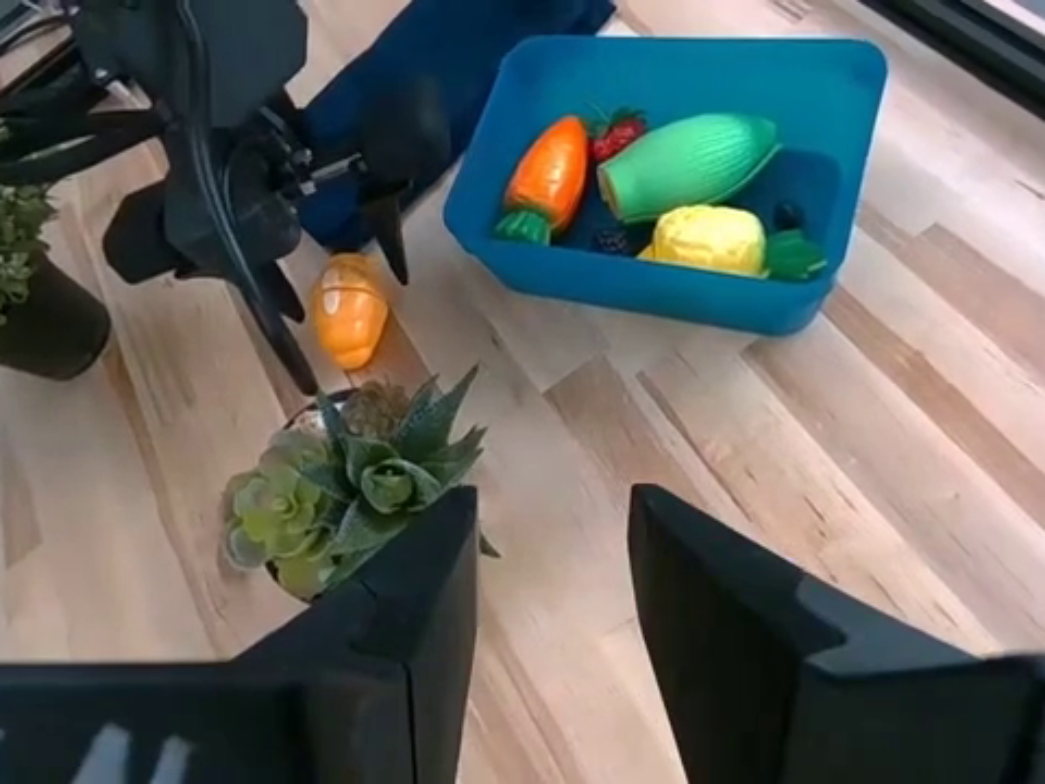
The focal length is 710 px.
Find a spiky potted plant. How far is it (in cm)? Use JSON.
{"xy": [362, 460], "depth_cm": 28.6}
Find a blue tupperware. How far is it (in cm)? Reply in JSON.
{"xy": [808, 83], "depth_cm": 33.6}
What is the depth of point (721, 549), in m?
0.080
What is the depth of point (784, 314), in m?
0.318
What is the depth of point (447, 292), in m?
0.419
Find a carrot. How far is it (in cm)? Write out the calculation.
Location: (547, 181)
Opposite edges: (515, 171), (583, 188)
Apparent size = √((583 − 515)² + (188 − 171)²) = 70 px
Real size ≈ 3.8 cm
Distance = focal length × real size ÷ apparent size = 710 × 3.8 ÷ 70 = 38.5 cm
